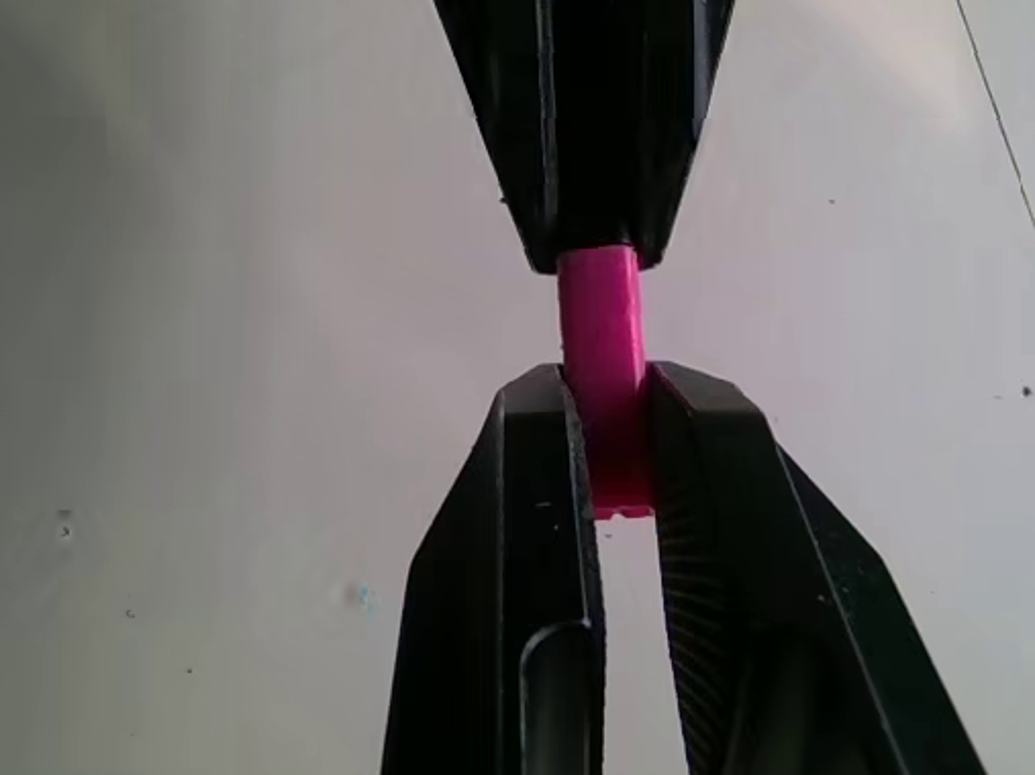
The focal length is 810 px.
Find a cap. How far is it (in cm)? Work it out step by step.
Position in the image: (603, 349)
Edges: (596, 248), (615, 513)
Size in the image = √((615 - 596)² + (513 - 248)²) = 266 px
Real size ≈ 3.1 cm
Depth = focal length · real size / size in the image = 810 · 3.1 / 266 = 9.4 cm
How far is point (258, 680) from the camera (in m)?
0.153
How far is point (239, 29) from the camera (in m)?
0.197
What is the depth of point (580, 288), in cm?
9.5
